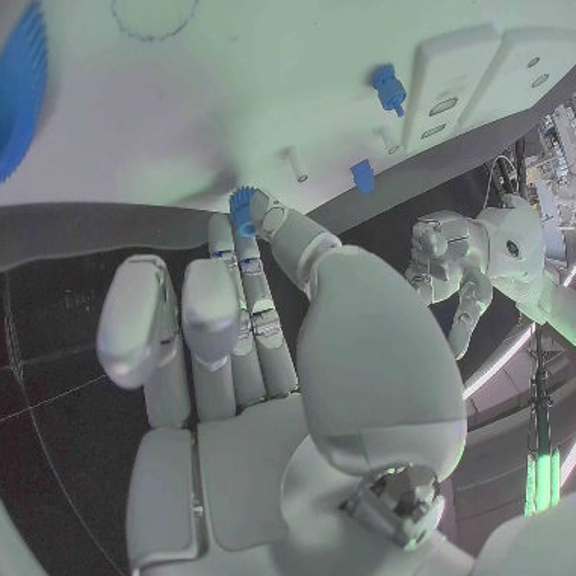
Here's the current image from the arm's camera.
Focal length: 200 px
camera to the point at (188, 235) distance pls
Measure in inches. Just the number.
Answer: 7.0
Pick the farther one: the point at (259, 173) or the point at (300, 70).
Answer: point at (259, 173)
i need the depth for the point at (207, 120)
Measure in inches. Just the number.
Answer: 2.9
